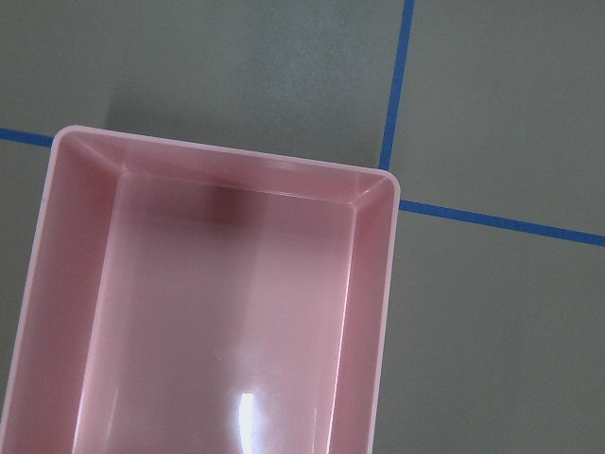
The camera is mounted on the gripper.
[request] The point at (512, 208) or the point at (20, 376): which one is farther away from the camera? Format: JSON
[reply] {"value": "point at (512, 208)"}
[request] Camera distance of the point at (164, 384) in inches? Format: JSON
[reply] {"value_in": 15.1}
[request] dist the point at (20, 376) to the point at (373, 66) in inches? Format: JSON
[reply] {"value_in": 15.3}
